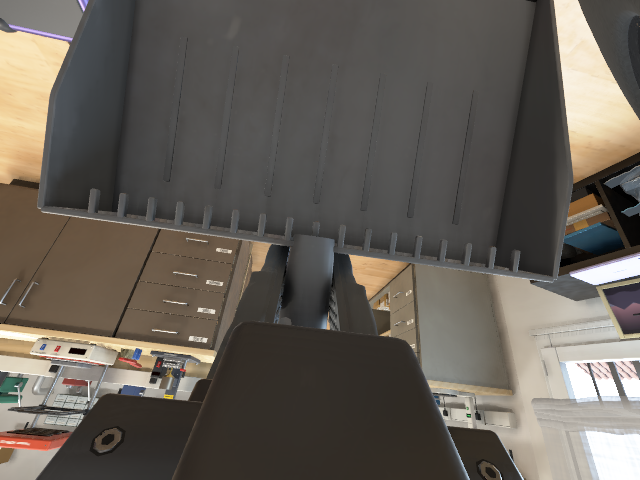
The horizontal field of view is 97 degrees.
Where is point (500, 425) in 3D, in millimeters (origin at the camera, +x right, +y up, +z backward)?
(1089, -1120, -1733)

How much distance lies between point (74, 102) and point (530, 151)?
0.789ft

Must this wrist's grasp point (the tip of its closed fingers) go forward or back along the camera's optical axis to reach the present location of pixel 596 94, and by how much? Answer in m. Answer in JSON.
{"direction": "forward", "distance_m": 0.828}

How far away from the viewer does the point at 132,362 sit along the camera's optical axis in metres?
1.567

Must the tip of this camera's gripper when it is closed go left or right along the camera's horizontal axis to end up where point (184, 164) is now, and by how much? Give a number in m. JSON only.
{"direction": "left", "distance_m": 0.074}

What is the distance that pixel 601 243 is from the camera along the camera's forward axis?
4.445 feet

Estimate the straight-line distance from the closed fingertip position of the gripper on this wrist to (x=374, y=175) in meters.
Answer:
0.067

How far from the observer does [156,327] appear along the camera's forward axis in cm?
146.7

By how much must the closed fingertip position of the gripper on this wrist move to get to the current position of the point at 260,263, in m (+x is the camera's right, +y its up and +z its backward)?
(-0.529, -0.200, -2.417)

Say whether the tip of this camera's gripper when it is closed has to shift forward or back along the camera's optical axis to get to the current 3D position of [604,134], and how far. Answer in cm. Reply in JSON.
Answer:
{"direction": "forward", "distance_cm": 95.9}

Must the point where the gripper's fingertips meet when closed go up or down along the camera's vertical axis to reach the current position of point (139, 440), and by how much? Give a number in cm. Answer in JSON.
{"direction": "down", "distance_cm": 2.3}

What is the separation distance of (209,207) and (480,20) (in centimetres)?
19.9

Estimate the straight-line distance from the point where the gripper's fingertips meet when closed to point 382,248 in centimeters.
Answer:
4.9

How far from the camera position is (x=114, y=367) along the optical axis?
1.727m

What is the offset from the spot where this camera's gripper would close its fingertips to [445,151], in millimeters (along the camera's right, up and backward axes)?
(86, 67, -13)

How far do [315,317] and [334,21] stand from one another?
17.3 centimetres

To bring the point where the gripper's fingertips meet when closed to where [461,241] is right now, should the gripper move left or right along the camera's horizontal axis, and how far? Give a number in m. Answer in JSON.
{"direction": "right", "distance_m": 0.098}

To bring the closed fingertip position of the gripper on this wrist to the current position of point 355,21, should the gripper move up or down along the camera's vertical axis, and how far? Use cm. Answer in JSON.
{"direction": "up", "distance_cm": 14.4}

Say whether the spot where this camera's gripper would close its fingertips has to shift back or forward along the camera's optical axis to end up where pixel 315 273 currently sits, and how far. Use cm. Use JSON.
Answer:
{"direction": "back", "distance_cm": 3.9}

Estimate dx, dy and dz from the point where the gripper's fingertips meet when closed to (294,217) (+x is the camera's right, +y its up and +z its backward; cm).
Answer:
(-0.9, 2.5, -0.9)
